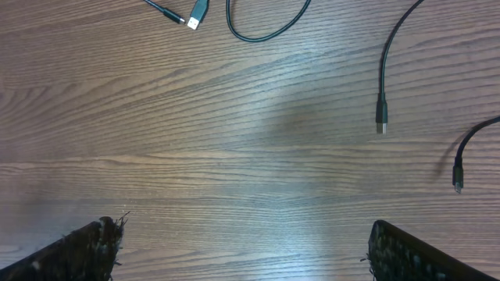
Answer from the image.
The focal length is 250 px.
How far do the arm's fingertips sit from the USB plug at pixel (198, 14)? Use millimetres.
317
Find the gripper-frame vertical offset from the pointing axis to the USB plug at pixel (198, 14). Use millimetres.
83 up
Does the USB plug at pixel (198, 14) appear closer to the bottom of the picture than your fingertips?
no
